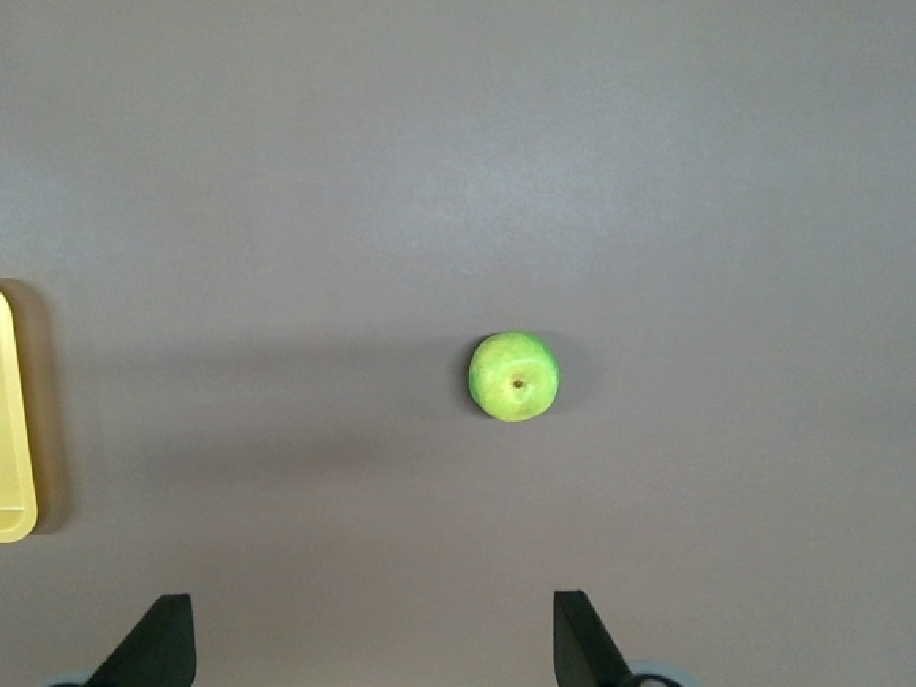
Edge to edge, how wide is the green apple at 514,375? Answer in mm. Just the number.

78

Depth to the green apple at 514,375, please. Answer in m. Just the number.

0.538

